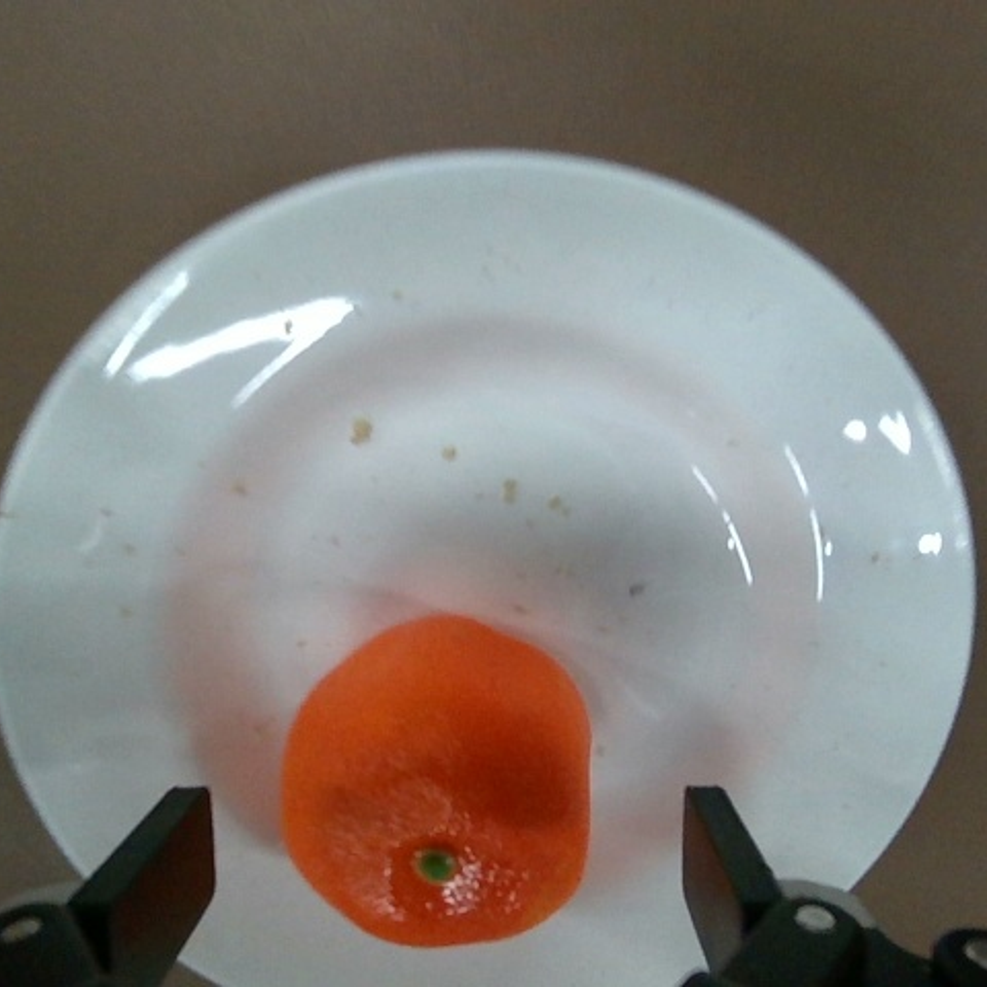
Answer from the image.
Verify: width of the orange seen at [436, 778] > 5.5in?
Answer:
No.
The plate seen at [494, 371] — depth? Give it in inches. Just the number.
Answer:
6.9
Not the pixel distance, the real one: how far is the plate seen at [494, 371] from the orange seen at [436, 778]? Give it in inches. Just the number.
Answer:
3.4
